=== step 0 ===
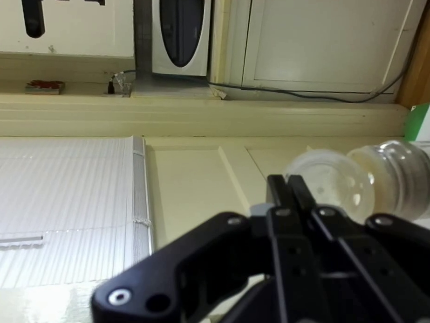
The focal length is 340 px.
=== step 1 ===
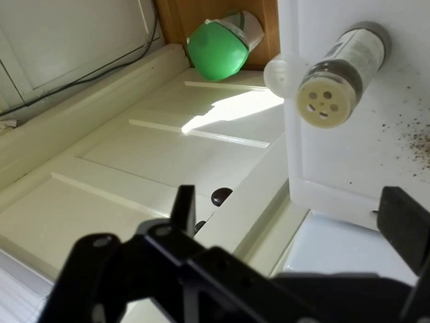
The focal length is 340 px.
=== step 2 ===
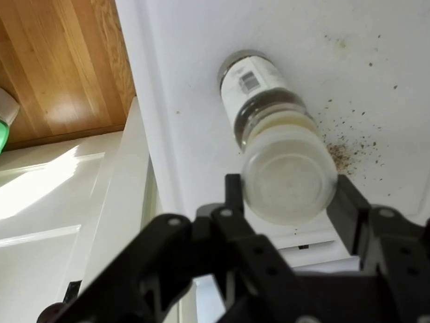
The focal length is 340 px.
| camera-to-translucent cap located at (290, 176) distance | 15.9 cm. |
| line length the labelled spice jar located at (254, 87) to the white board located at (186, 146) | 10.5 cm. |
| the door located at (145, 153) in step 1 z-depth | 121.0 cm. |
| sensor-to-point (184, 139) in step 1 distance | 121.8 cm. |
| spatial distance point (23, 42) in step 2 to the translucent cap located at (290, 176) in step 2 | 126.2 cm. |
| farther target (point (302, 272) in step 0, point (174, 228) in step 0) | Point (174, 228) in step 0. |
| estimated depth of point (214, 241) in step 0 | 10.7 cm. |
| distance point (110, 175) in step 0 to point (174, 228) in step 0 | 30.3 cm. |
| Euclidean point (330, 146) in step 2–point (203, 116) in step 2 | 11.8 cm. |
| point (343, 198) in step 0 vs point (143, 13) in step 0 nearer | Point (343, 198) in step 0. |
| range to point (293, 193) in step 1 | 47.0 cm. |
